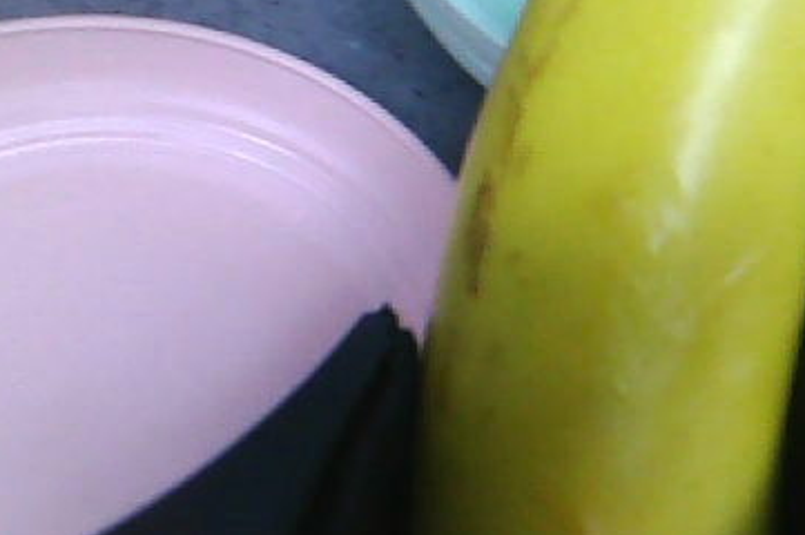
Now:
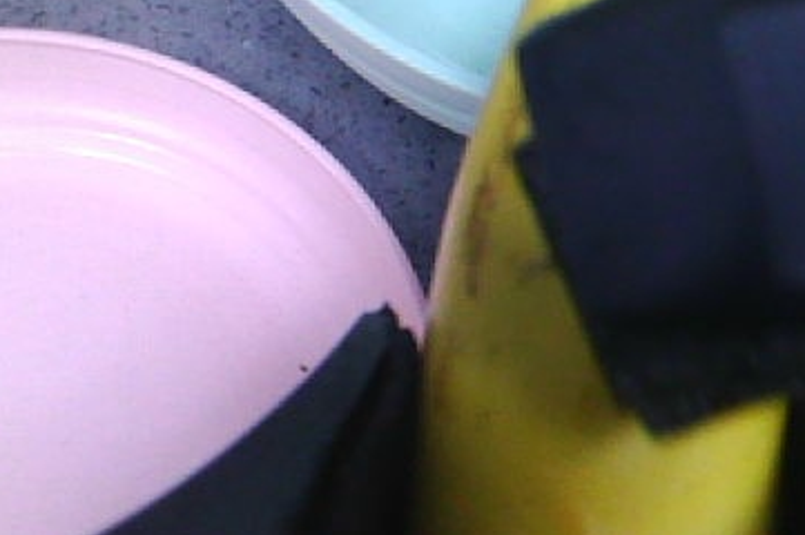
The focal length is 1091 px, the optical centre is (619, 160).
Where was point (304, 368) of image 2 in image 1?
hidden
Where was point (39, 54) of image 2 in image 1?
[159, 41]
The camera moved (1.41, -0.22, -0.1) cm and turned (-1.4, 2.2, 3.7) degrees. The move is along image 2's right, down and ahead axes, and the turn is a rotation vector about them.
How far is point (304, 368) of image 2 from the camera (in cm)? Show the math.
Match in image 1: hidden, so can't triangulate
Depth ≈ 25.5 cm
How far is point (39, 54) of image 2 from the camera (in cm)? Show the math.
Match in image 1: (159, 41)
Lens distortion: small
Without the rotation = (159, 41) rotated by (1.4, -2.2, -3.7) degrees = (100, 44)
Shift in x = 100 − 39 = 61 px
Pixels from centre = 100 − 619 = -519 px
Depth = (focal length × move right − pixels from centre × move ahead) ÷ shift = (1091 × 1.41 − (-519) × (-0.1)) ÷ 61 = (1538.31 − 51.9) ÷ 61 = 1486.41 ÷ 61 = 24.4 cm
